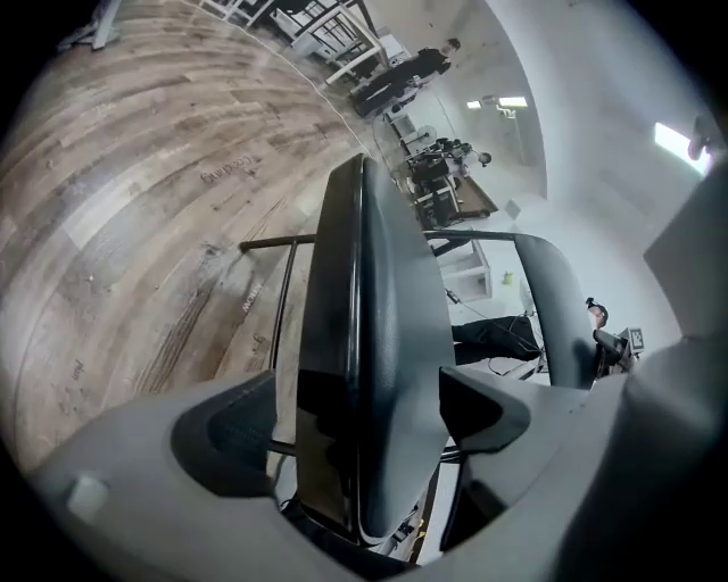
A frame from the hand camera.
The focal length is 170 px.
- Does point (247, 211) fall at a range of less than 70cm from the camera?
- Yes
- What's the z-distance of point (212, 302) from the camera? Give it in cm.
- ~32.4cm
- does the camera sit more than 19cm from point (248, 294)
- Yes
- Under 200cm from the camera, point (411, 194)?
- No
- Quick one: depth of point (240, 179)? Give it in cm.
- ~42.2cm
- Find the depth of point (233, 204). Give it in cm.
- ~40.0cm
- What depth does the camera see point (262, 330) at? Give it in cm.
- ~41.5cm
